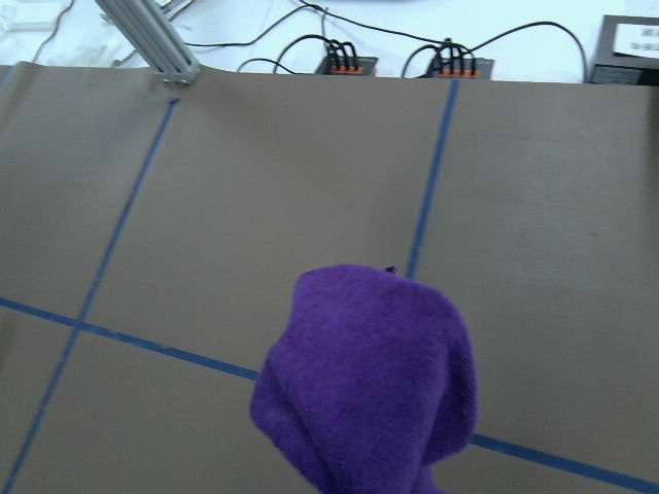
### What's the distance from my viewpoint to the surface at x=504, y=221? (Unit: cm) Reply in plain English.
Looks like 49.9 cm.

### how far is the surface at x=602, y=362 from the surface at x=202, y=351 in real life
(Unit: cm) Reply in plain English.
~40.4 cm

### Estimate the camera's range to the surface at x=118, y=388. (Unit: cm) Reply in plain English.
Maybe 54.9 cm.

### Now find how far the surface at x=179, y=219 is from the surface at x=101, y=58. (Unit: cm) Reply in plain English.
That's roughly 56.2 cm.

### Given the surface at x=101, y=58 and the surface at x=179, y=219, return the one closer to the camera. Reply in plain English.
The nearer one is the surface at x=179, y=219.

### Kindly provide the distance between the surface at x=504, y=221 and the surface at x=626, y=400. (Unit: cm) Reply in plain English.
Roughly 19.7 cm in a straight line.

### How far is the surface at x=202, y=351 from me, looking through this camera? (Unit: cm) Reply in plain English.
I'd say 53.8 cm.

